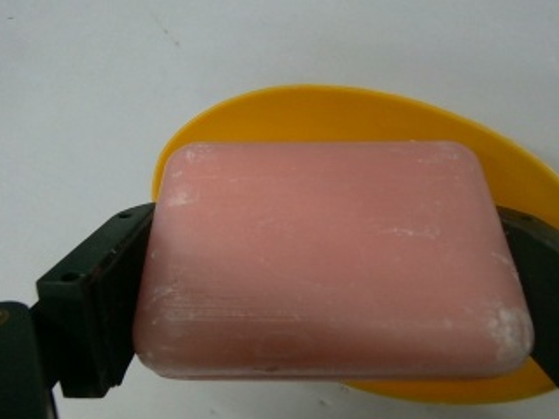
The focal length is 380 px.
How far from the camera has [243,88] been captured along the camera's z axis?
0.193 meters

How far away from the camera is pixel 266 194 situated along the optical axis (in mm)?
80

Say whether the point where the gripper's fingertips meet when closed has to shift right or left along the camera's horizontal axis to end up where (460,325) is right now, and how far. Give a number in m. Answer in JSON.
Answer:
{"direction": "right", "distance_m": 0.019}

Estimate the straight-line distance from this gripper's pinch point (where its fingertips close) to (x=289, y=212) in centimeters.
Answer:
3.7

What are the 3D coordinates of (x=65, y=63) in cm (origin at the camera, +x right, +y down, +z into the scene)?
(-13.7, -9.4, 24.5)

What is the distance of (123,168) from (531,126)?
0.629 feet

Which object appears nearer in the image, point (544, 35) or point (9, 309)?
point (9, 309)

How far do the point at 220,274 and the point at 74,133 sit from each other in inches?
7.79

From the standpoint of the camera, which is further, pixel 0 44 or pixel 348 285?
pixel 0 44

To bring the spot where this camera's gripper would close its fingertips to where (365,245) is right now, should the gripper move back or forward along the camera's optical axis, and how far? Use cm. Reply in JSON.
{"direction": "back", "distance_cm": 4.0}

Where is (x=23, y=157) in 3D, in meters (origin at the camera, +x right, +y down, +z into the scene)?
(-0.157, -0.032, 0.234)

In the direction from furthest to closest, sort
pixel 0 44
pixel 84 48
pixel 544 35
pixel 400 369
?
1. pixel 0 44
2. pixel 84 48
3. pixel 544 35
4. pixel 400 369

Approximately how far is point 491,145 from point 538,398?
0.088m

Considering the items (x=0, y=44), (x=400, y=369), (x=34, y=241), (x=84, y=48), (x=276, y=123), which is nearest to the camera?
(x=400, y=369)

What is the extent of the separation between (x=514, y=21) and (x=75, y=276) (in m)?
0.185

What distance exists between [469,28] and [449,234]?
13.1 centimetres

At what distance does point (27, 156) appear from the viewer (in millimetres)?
234

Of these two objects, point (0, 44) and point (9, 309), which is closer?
point (9, 309)

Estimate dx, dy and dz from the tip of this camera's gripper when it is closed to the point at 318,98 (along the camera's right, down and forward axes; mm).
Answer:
(1, -42, 2)

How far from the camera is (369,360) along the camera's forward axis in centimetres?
6.4

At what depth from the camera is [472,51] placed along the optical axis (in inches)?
6.23

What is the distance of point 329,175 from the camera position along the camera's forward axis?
82 mm

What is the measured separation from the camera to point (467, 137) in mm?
98

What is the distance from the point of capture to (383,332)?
6.4 cm

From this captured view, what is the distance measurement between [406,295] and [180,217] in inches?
1.83

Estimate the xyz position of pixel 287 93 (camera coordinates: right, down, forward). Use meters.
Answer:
(0.002, -0.036, 0.117)

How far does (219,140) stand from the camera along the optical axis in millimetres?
131
